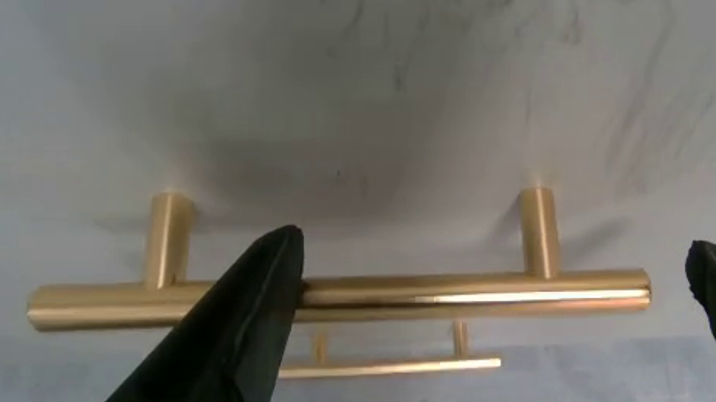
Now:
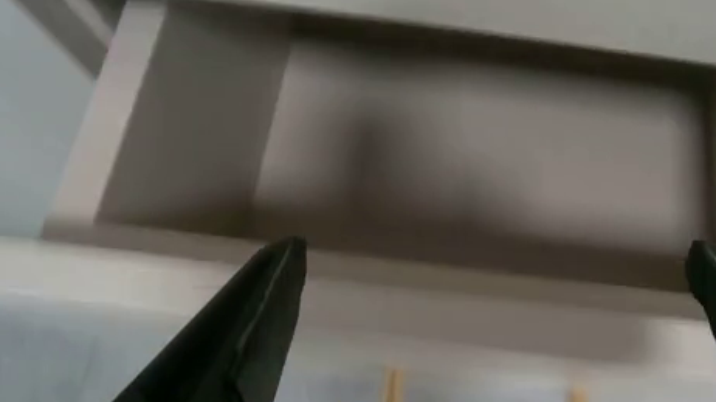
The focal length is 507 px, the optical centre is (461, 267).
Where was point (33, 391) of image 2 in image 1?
out of view
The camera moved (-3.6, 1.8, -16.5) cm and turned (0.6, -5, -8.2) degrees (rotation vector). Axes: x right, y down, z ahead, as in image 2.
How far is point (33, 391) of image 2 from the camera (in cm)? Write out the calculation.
Same point in image 1: out of view, so can't triangulate
Depth: about 65.6 cm
